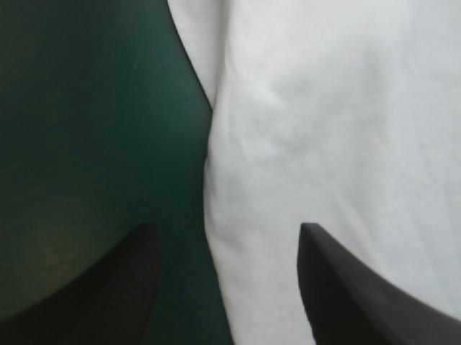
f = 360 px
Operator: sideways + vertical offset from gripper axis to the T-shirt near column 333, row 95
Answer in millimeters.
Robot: Right 57 millimeters, up 33 millimeters.
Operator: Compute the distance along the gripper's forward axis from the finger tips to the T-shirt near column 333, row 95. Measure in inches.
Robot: 3.6 inches.
